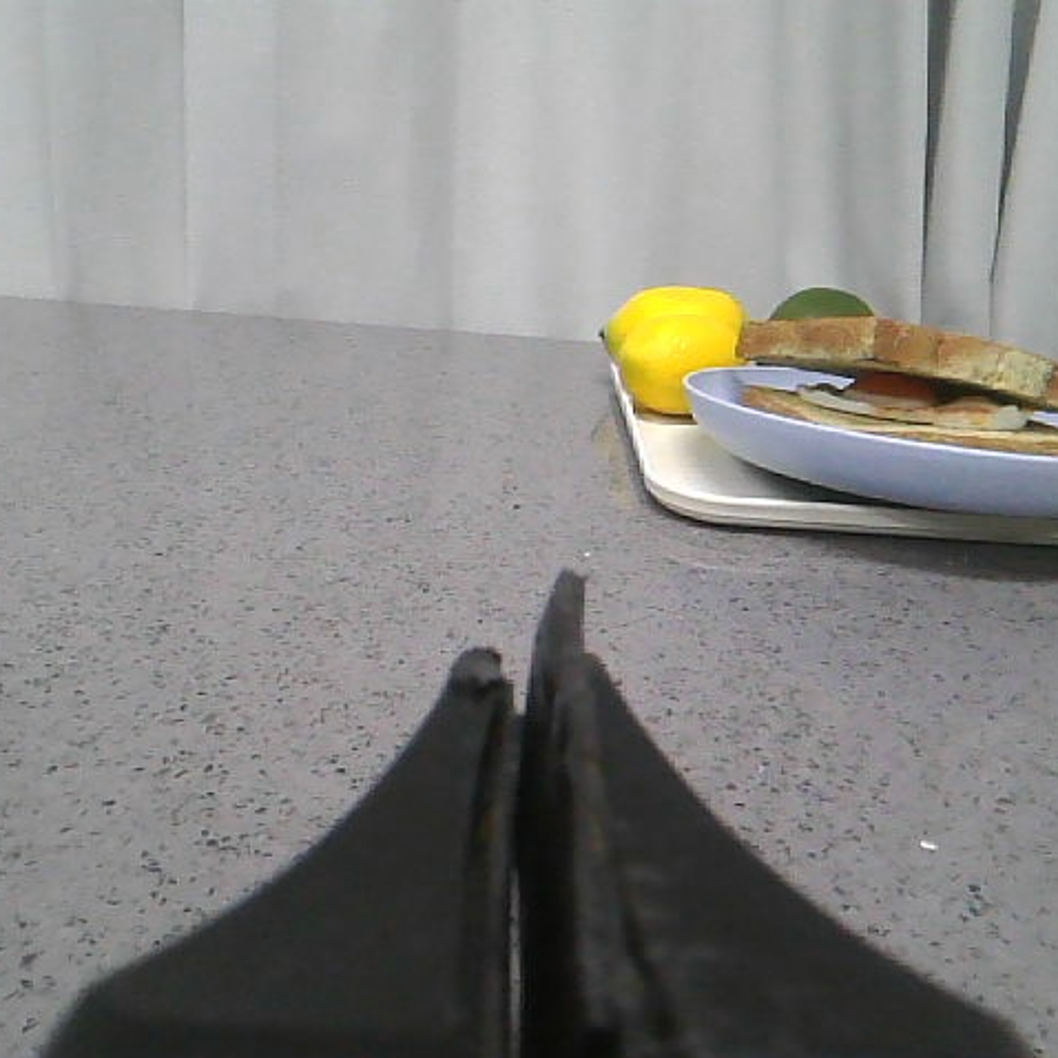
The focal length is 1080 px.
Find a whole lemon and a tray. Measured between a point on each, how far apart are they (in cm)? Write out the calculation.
Whole lemon: at (673, 344), depth ≈ 58.0 cm
Tray: at (687, 492), depth ≈ 45.7 cm
Gap in the image plane ≈ 7.9 cm
Depth gap = 58.0 - 45.7 = 12.3 cm
Distance = √(gap in the image plane² + depth gap²) = √(7.9² + 12.3²) = 14.6 cm
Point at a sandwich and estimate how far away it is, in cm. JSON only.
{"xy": [928, 386], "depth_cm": 50.7}
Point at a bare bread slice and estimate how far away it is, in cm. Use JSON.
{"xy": [831, 344], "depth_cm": 48.0}
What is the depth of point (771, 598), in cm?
39.5
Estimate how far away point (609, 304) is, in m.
0.79
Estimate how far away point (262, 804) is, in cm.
26.2
